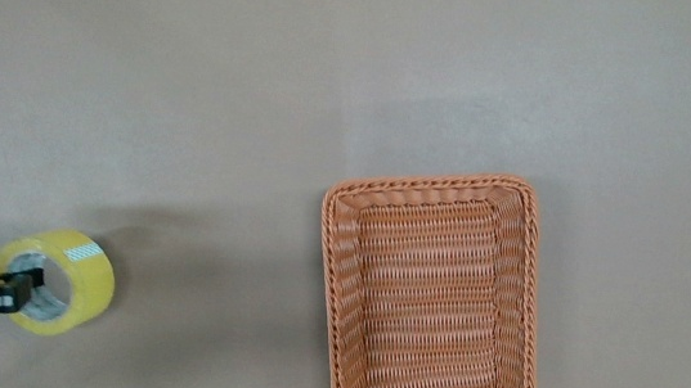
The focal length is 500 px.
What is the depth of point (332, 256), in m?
0.58
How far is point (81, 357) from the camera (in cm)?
64.9
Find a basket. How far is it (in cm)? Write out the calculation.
Pixel: (430, 316)
Opposite edges: (328, 320), (534, 314)
Size in the image = sqrt((534 - 328)^2 + (320 - 314)^2) = 206 px
Physical size: about 24.1 cm
Depth = focal length * physical size / size in the image = 500 * 24.1 / 206 = 58.5 cm
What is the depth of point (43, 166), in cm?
61.2
